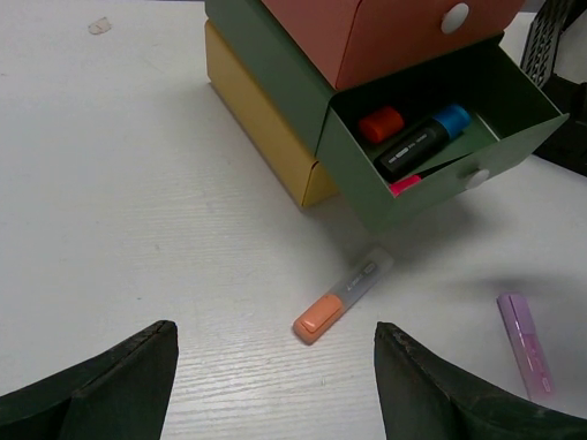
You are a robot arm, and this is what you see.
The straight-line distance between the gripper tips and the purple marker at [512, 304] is 0.35 metres.
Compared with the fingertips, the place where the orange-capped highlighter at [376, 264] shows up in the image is higher.
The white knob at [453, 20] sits 0.31 metres from the camera.
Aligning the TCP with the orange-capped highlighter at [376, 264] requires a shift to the right.
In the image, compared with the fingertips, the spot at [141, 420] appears lower.
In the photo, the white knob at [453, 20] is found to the right of the gripper.
